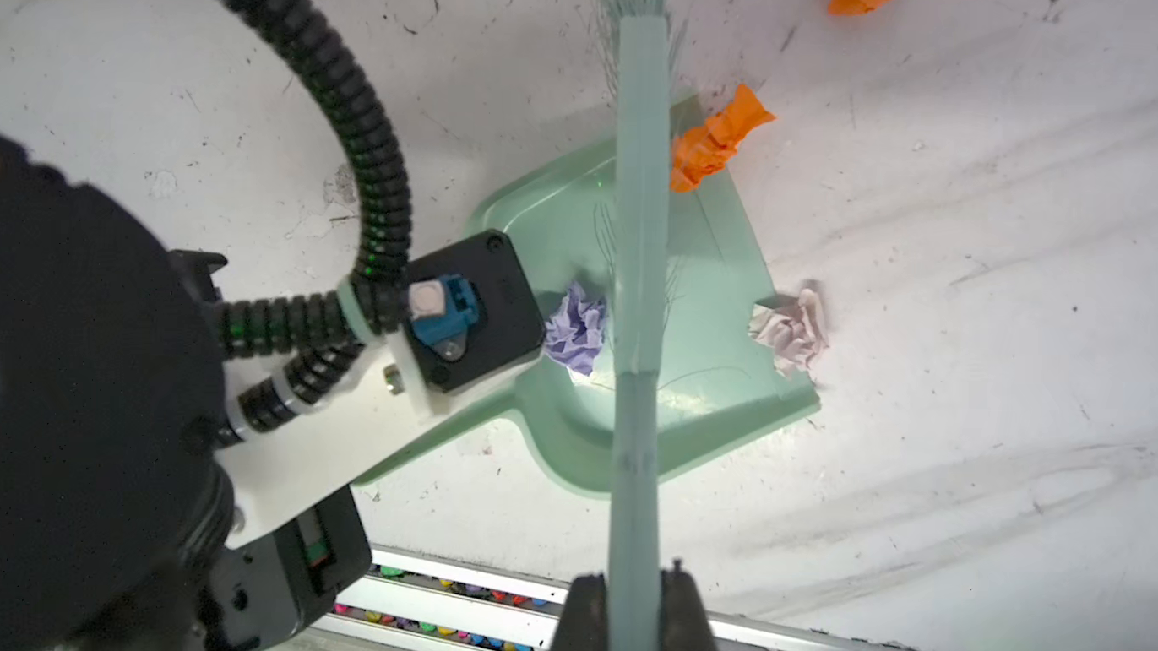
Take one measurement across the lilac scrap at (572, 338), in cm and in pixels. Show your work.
Physical size ≈ 3.2 cm
Edges: (562, 364), (589, 299)
Size in the image = √((589 − 562)² + (364 − 299)²) = 70 px
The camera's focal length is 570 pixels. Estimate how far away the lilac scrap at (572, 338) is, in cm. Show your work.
Distance = focal length × physical size ÷ size in the image = 570 × 3.2 ÷ 70 = 26.1 cm
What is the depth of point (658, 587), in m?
0.083
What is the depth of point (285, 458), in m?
0.139
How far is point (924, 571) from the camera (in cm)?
27.3
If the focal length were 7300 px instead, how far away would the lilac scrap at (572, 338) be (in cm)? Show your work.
Distance = focal length × physical size ÷ size in the image = 7300 × 3.2 ÷ 70 = 333.7 cm
